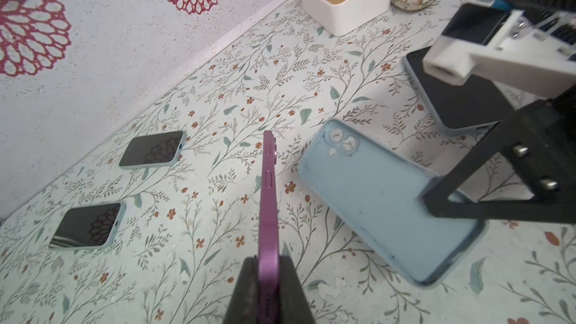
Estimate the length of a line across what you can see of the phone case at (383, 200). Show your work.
Actual span ~ 8.1 cm
Endpoints: (356, 232), (416, 164)
Span in pixels = sqrt((416 - 356)**2 + (232 - 164)**2) = 91 px
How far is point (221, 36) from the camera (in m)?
0.64
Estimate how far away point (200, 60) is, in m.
0.62
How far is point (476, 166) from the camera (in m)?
0.15
